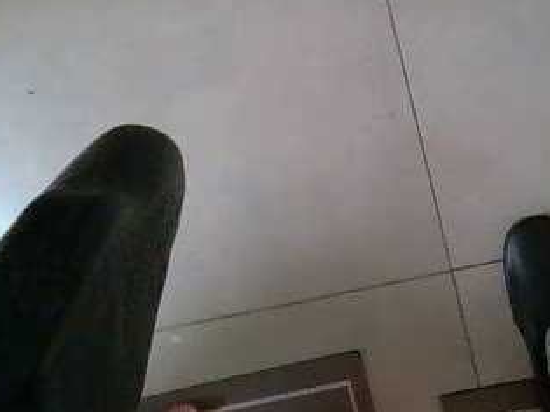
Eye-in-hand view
1. What depth does the camera see the point at column 475, row 304 at?
~25.6 inches.
2. What is the direct line distance between the point at column 549, row 126 and the point at column 243, row 388?
~14.9 inches.
3. Please give distance of the point at column 206, row 42 from the point at column 376, row 14.
~6.7 inches.
4. how far between the point at column 475, row 304 and the point at column 515, row 46
~9.5 inches.
5. Where along the depth axis is the point at column 243, row 388, counting from the camera?
~27.8 inches.
6. How far away does the point at column 515, row 46 sit from the point where this was shot?
~24.6 inches.
